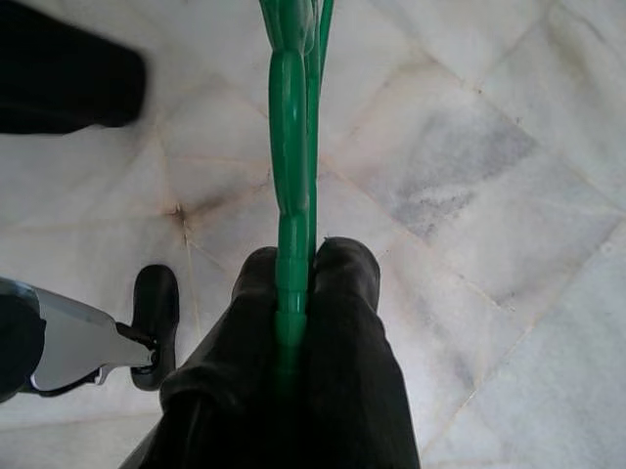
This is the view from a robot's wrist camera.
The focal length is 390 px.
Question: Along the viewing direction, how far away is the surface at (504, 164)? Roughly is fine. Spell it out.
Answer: Six hundred seventeen millimetres

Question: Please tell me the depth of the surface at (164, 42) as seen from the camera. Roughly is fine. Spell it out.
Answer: Six hundred forty-three millimetres

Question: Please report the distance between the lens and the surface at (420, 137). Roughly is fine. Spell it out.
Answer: Six hundred twenty-two millimetres

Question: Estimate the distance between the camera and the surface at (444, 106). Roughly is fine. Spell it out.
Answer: Six hundred twenty-five millimetres

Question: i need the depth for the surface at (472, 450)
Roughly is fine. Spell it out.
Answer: Five hundred eighty-seven millimetres

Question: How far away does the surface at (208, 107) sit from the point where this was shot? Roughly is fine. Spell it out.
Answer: Six hundred thirty-three millimetres

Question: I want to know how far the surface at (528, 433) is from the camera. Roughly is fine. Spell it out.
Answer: Five hundred ninety-nine millimetres

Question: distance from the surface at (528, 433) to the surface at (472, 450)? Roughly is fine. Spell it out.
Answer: Ninety-five millimetres

